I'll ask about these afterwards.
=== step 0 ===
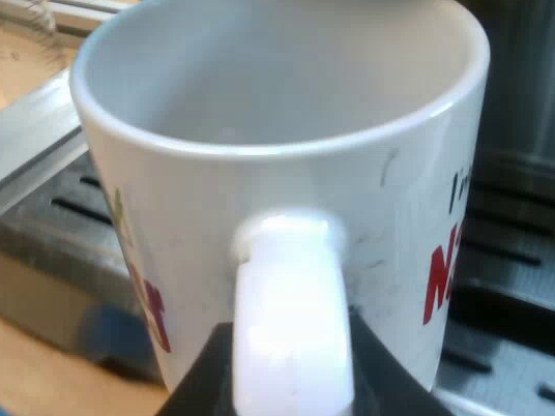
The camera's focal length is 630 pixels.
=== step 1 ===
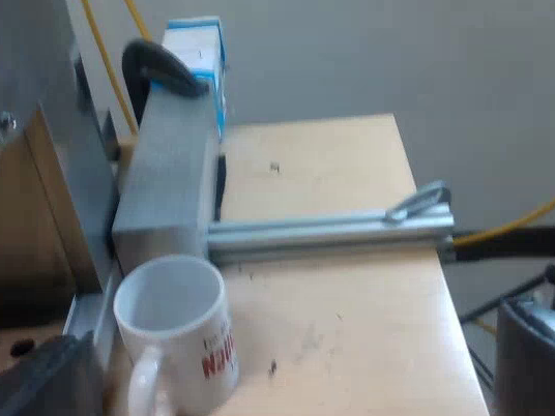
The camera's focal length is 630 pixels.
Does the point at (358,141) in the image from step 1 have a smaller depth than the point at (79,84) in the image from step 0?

No

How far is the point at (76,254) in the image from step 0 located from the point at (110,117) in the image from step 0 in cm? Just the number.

12.4

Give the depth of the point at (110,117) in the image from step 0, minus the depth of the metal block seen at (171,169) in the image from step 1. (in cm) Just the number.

-51.8

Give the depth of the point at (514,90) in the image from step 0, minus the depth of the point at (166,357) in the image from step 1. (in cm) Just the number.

-21.7

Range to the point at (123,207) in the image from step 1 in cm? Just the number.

58.6

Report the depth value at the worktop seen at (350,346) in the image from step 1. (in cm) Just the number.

53.5

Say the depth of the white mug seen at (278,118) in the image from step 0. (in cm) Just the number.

17.7

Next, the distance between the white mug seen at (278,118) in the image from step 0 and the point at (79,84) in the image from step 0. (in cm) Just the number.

6.3

